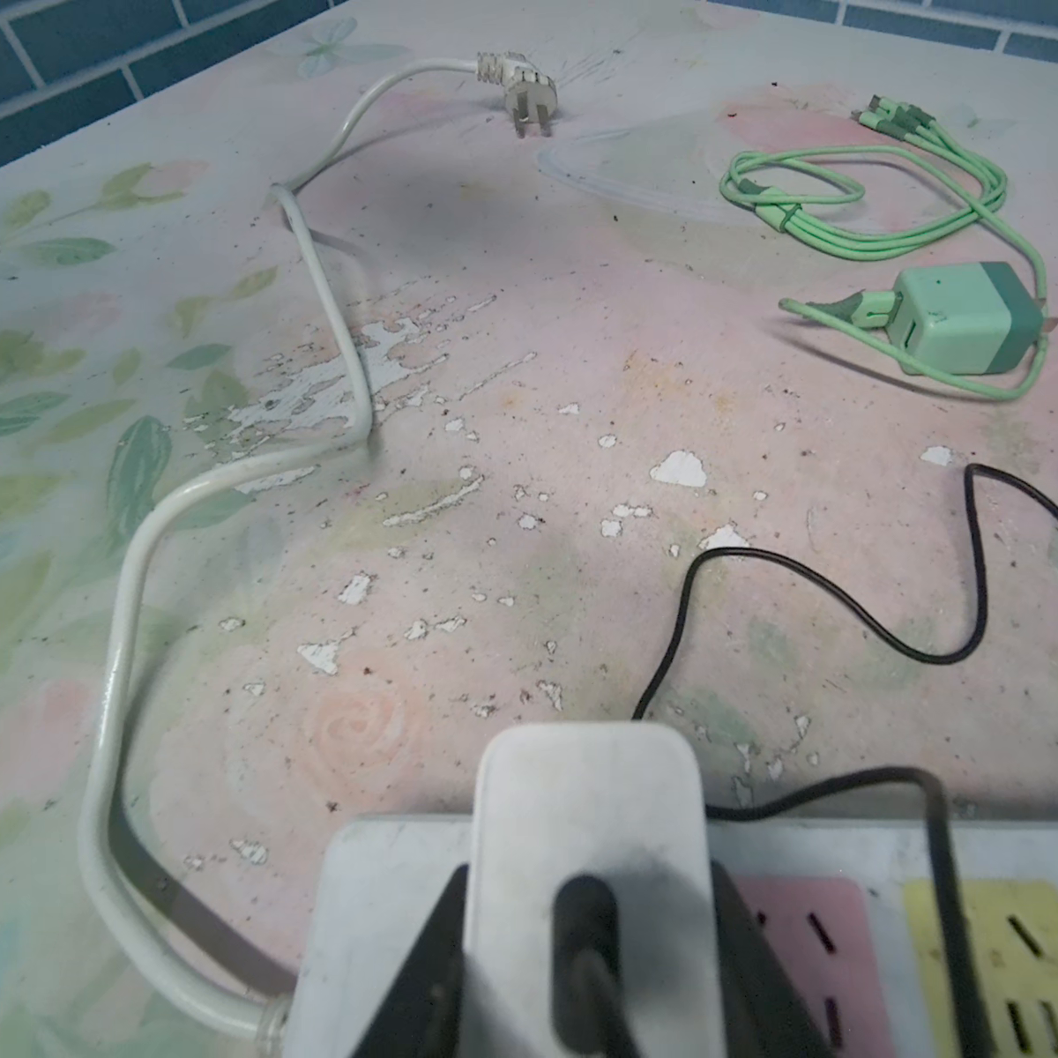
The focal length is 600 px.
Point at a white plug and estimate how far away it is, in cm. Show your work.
Position in the image: (528, 85)
Endpoints: (497, 54), (550, 127)
Span in the image = sqrt((550 - 497)^2 + (127 - 54)^2) = 90 px
True span ≈ 5.7 cm
Depth = focal length * true span / span in the image = 600 * 5.7 / 90 = 38.0 cm
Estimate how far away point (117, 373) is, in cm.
27.0
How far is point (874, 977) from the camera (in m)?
0.11
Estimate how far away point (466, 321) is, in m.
0.28
